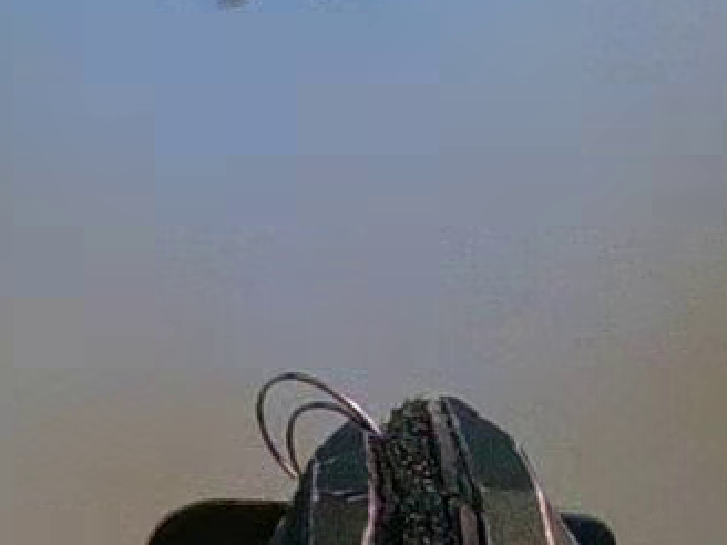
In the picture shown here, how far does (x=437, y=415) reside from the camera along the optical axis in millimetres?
97

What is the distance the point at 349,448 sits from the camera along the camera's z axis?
0.299 ft

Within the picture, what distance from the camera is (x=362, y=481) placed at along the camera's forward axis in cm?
8.6

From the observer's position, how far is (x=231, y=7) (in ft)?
1.655

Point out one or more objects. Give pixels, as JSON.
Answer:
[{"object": "thin wire ring", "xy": [306, 408]}]

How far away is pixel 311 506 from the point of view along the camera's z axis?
0.082 meters
